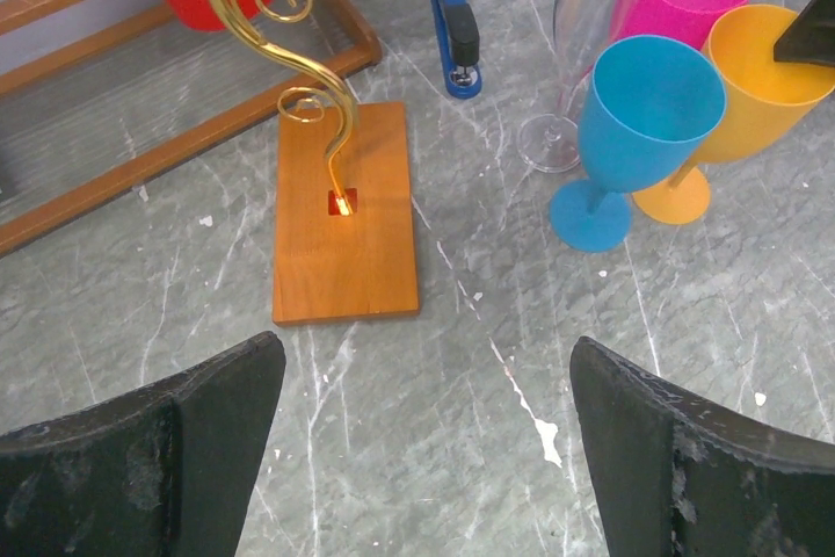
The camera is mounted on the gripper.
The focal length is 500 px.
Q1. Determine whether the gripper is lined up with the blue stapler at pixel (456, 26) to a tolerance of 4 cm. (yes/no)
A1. no

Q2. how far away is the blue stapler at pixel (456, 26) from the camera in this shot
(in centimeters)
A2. approximately 46.6 cm

